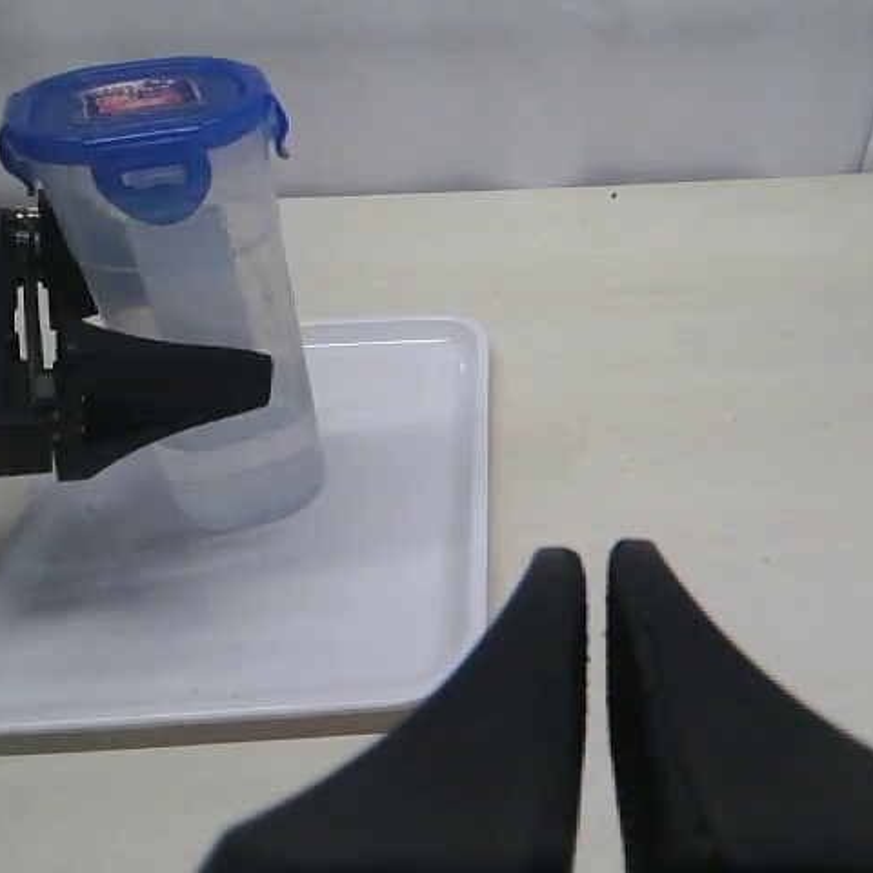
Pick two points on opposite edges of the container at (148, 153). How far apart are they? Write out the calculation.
True size ≈ 18.6 cm
Opposite edges: (107, 66), (321, 485)
Size in the image = √((321 − 107)² + (485 − 66)²) = 470 px
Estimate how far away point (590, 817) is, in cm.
28.4
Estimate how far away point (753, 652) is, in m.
0.333
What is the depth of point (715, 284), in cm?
56.5
